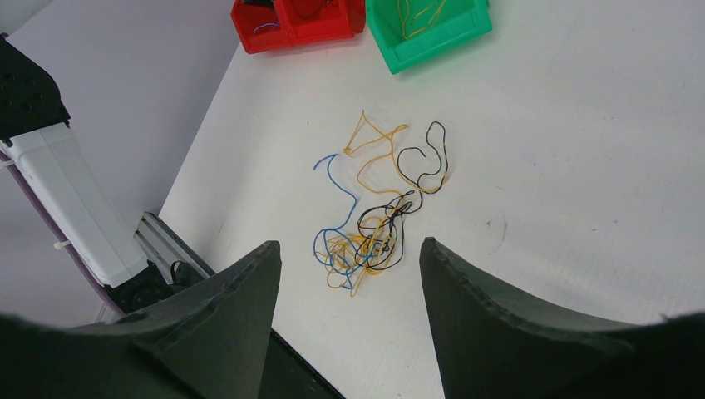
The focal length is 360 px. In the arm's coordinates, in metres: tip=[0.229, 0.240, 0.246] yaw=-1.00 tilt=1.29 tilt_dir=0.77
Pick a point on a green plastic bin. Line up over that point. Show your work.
Green plastic bin: pixel (456, 21)
Where the gripper would land: (495, 291)
Offset right in the picture ≈ 0.010 m, ignoring height (the point only appears left of the landing spot because of the viewpoint)
Offset up in the picture ≈ 0.273 m
Picture right, in the arm's axes = (cos(yaw), sin(yaw)) = (cos(-1.00), sin(-1.00)) = (0.540, -0.841)
Picture up, in the arm's axes = (-sin(yaw), cos(yaw)) = (0.841, 0.540)
Move = offset right * picture right + offset up * picture up = 0.010 * (0.540, -0.841) + 0.273 * (0.841, 0.540) = (0.235, 0.139) m
Goal = tip + move = (0.229, 0.240) + (0.235, 0.139) = (0.464, 0.379) m
Distance to move = sqrt(0.235^2 + 0.139^2) = 0.273 m
Lined up to begin with (within 0.02 m)? 0.273 >= 0.02, so no
